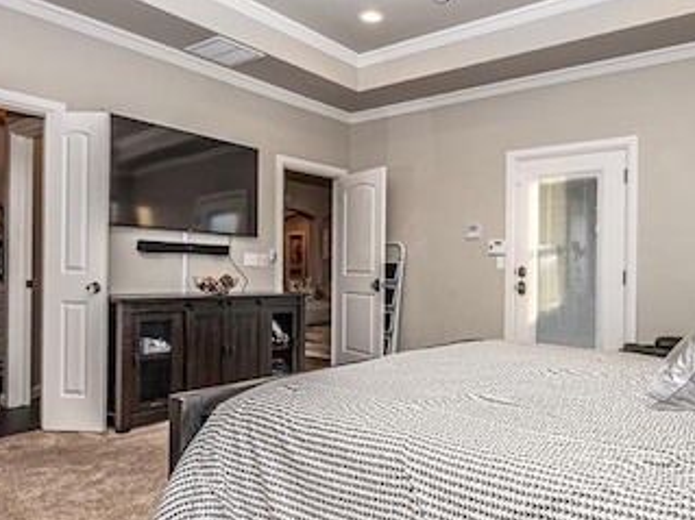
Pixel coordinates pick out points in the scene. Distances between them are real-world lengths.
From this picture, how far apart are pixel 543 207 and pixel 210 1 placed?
287 cm

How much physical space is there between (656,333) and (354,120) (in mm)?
3429

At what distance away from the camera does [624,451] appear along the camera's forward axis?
4.07ft

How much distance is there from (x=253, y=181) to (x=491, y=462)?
13.3 ft

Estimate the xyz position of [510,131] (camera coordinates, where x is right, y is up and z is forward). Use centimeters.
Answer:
(137, 106, 493)

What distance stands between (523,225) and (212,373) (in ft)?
8.79

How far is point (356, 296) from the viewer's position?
5601 millimetres

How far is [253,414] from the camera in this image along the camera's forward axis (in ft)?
5.67

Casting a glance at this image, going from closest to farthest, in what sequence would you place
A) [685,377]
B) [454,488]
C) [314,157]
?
[454,488], [685,377], [314,157]

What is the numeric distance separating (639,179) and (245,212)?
3023 millimetres

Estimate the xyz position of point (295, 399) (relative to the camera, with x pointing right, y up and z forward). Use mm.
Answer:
(-146, -411, 1781)

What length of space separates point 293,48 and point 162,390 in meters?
2.64

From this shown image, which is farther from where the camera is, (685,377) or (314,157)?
(314,157)

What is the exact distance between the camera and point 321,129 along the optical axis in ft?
18.9

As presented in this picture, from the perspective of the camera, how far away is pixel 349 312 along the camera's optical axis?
5674mm

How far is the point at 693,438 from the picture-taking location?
4.35 feet

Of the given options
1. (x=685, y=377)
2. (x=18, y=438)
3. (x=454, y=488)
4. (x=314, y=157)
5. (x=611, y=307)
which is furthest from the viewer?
(x=314, y=157)

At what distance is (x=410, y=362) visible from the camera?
96.1 inches

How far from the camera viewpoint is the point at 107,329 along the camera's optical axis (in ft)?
13.1

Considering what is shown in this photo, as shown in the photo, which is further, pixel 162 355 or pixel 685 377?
pixel 162 355

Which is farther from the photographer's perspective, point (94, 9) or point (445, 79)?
point (445, 79)

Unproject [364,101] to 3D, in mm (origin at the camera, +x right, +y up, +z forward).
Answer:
(182, 1448, 5534)

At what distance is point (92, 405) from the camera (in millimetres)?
3891
